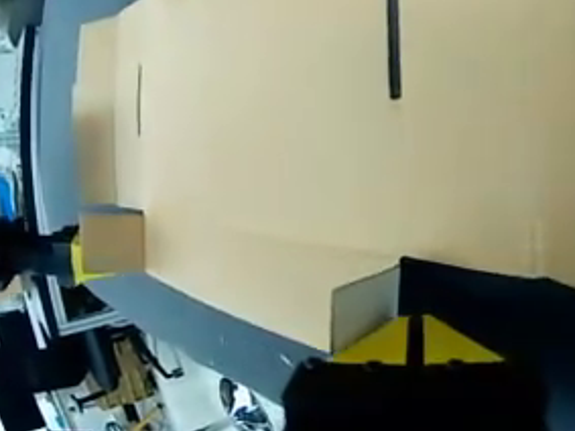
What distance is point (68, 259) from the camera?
0.232 metres

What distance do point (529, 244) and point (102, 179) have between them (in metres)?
0.284

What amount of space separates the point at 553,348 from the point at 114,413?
3.740 m

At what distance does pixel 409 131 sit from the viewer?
0.374ft

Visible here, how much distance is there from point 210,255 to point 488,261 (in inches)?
5.40

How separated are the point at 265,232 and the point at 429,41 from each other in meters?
0.097

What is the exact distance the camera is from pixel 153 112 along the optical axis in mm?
237

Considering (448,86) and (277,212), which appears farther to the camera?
(277,212)

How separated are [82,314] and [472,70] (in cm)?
152.0

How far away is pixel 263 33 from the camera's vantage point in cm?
15.6

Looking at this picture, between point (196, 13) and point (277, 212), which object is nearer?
point (277, 212)

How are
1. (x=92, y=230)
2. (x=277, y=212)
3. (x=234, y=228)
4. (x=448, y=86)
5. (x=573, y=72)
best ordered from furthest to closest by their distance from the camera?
(x=92, y=230) > (x=234, y=228) > (x=277, y=212) > (x=448, y=86) > (x=573, y=72)

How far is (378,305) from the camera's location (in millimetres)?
113

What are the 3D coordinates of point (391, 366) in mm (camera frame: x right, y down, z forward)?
(19, 31, 81)

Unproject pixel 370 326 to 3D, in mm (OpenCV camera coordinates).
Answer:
(21, 29, 109)

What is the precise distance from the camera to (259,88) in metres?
0.161

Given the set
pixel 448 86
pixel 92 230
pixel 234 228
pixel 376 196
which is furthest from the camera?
pixel 92 230

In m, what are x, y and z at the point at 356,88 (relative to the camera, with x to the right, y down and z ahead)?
(0.021, -0.039, 0.126)

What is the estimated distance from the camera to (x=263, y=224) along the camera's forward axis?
17.1cm

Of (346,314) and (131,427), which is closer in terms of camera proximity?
(346,314)

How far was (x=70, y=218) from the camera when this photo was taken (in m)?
0.460

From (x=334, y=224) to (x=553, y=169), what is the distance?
0.074m

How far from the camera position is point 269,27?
0.502 feet
